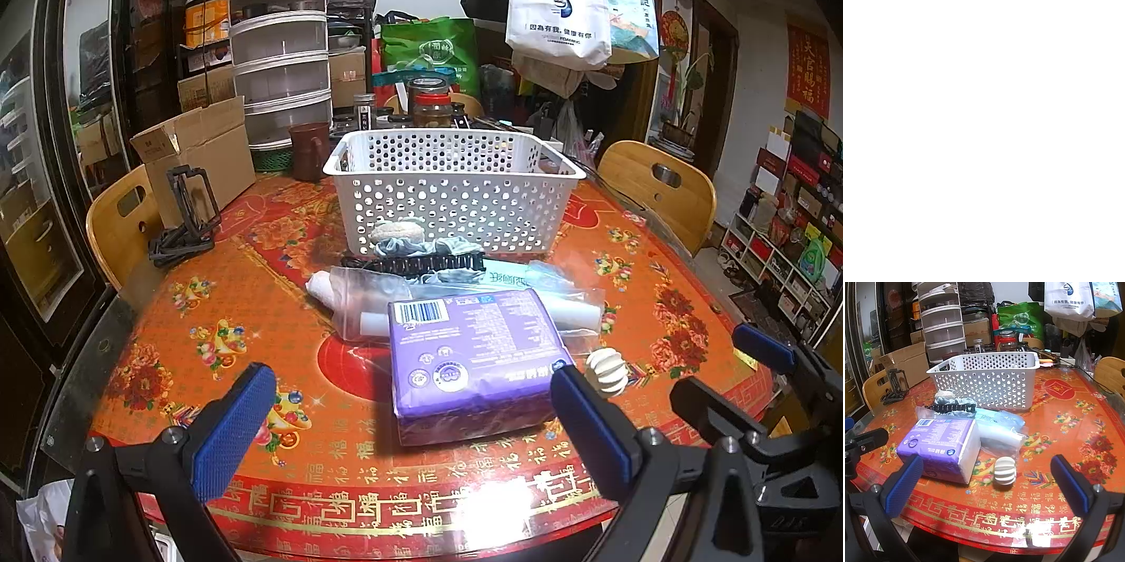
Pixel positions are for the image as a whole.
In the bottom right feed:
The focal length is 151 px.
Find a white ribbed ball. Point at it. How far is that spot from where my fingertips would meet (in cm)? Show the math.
Where the fingertips would meet: pixel (988, 453), depth ≈ 12.9 cm
White ribbed ball: pixel (1004, 470), depth ≈ 20.7 cm
Forward = object depth − fingertip depth = 20.7 − 12.9 = 7.8 cm
Right of the fingertips ≈ 2.4 cm
Down from the fingertips ≈ 5.0 cm
Straight-line distance = √(forward² + right² + down²) = √(7.8² + 2.4² + 5.0²) = 9.6 cm
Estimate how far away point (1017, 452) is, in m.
0.255
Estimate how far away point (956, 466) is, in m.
0.198
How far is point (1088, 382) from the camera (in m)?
0.525
